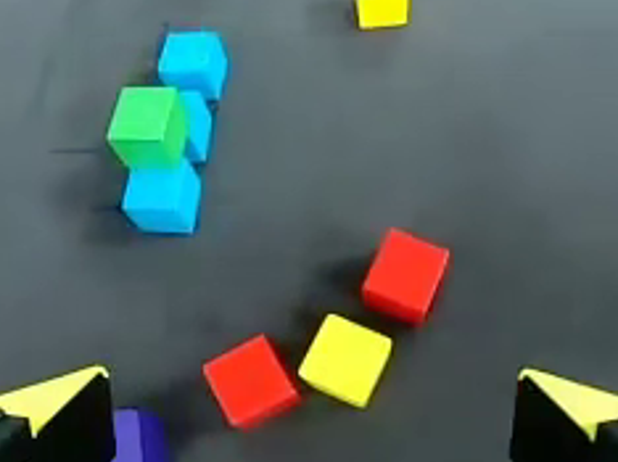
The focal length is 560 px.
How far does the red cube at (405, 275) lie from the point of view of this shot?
The red cube at (405, 275) appears at a camera distance of 9.3 inches.
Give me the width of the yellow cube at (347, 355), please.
The breadth of the yellow cube at (347, 355) is about 1.2 inches.
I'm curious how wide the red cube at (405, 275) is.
The red cube at (405, 275) measures 1.2 inches across.
